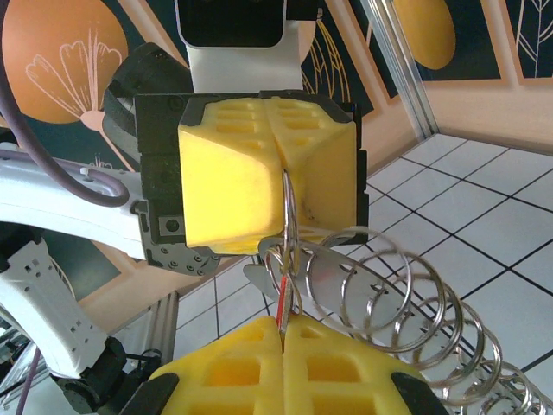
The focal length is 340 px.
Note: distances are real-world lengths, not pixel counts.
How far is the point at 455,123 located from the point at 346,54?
0.913 feet

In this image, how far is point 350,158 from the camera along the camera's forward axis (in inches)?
3.58

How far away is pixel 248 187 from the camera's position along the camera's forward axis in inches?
3.07

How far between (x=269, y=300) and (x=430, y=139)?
1.646 feet

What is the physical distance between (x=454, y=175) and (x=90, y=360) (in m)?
0.648

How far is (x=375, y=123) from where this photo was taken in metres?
0.797

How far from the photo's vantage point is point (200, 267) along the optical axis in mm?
263

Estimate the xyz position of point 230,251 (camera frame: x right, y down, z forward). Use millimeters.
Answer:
(-14, 12, 102)

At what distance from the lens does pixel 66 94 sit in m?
0.655

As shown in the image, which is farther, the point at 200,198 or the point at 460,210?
the point at 460,210

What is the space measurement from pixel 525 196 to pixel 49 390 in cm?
86.8

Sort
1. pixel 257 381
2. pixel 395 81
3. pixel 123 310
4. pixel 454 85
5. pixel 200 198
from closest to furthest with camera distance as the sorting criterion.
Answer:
pixel 257 381, pixel 200 198, pixel 454 85, pixel 395 81, pixel 123 310

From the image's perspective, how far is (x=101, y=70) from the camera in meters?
0.654

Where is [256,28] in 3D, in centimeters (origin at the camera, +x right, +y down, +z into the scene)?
(-0.8, -7.2, 13.5)

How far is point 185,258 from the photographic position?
0.257 meters

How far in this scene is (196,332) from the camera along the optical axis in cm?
64.4

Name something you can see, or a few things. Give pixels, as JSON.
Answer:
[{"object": "red-headed key", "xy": [282, 304]}, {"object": "keyring", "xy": [289, 207]}]

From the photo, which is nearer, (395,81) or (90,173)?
(90,173)
